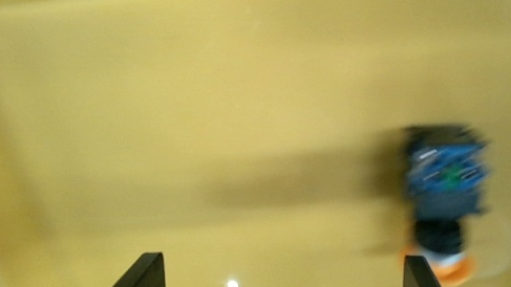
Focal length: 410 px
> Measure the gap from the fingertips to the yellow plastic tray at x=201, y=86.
about 9.6 cm
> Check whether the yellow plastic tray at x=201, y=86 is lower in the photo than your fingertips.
no
